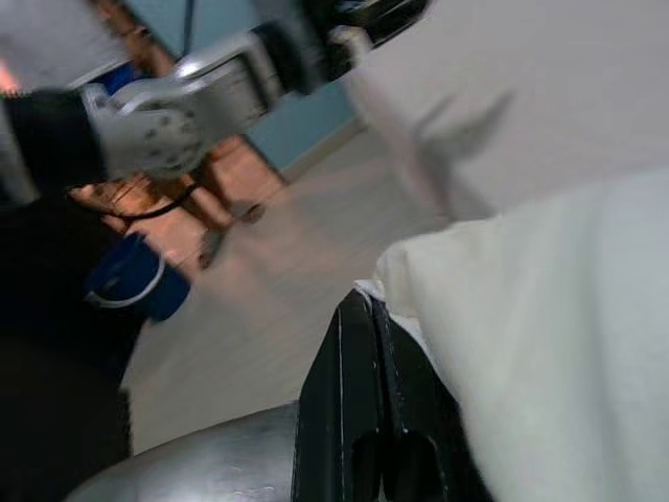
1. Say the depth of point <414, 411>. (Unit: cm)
6.3 centimeters
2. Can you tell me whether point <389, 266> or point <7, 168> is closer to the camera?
point <389, 266>
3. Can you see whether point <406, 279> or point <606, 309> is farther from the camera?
point <406, 279>
